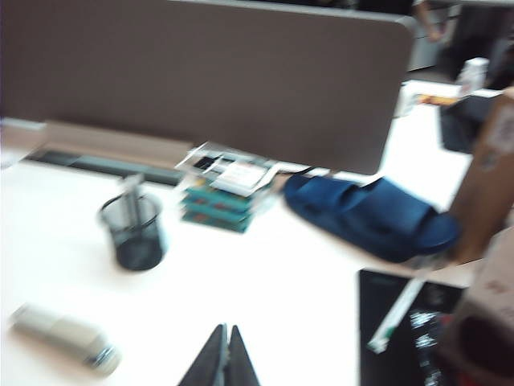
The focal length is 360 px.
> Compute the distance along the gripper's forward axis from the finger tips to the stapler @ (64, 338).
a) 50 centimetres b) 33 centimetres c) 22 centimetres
c
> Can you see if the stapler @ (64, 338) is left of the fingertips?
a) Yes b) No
a
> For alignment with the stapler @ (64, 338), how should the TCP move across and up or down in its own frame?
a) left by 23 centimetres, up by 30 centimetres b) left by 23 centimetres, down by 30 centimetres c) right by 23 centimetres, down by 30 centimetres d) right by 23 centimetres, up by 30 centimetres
b
